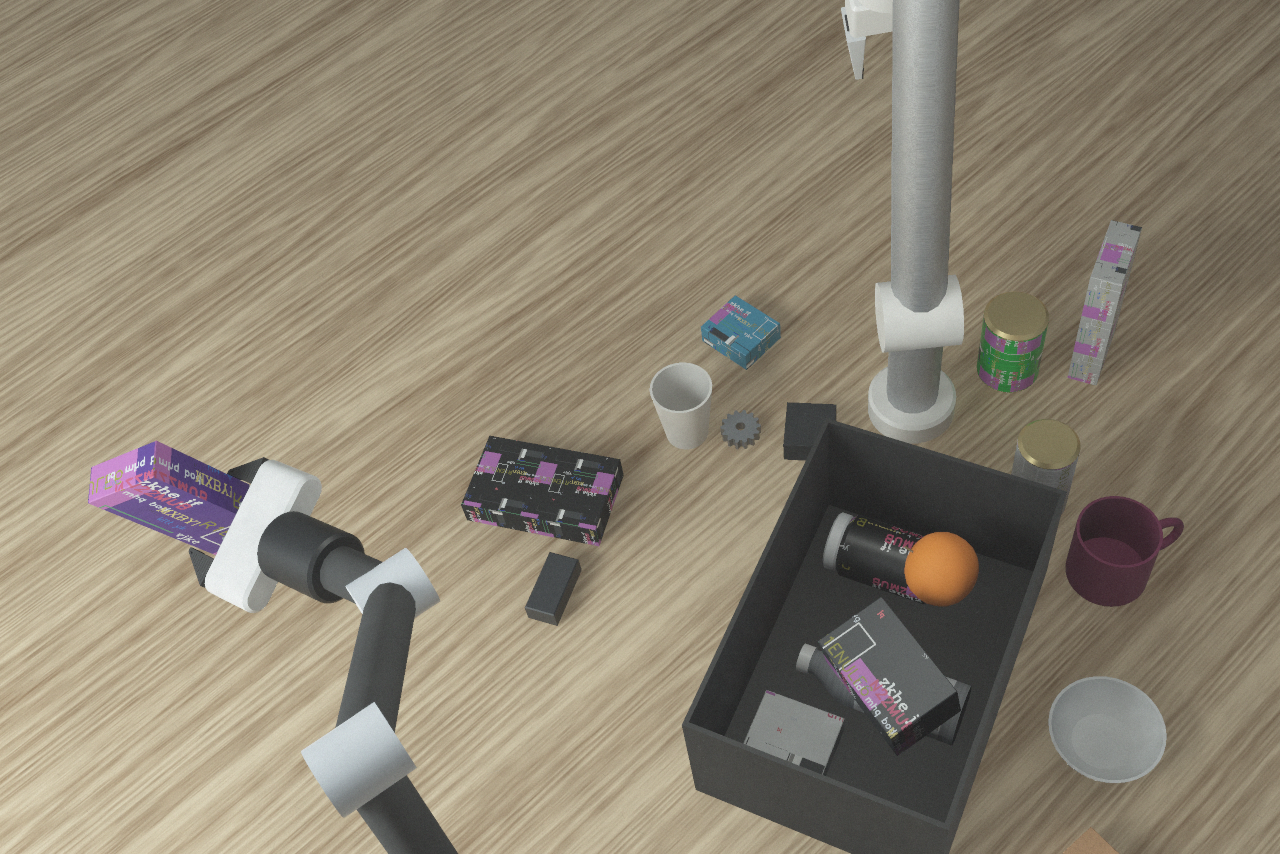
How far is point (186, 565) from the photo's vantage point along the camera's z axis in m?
1.70

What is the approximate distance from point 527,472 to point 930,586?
1.658 ft

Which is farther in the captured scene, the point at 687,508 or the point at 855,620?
the point at 687,508

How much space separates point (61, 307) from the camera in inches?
77.65

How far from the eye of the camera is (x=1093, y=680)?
1454mm

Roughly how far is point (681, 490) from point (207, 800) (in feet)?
2.08

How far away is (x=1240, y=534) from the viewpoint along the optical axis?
61.82 inches

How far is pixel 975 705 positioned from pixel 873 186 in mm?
768

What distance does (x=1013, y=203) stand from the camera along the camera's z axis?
1.89 meters

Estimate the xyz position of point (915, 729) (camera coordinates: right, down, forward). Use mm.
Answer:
(268, 294, 1370)

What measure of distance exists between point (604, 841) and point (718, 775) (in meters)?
0.15

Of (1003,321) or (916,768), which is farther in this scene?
(1003,321)

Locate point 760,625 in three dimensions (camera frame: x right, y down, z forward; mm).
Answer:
(128, 211, 1500)

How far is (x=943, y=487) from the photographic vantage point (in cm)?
151.4

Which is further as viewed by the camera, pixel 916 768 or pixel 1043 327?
pixel 1043 327

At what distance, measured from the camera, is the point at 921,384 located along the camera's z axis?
63.89 inches

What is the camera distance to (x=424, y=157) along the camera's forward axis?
2066mm
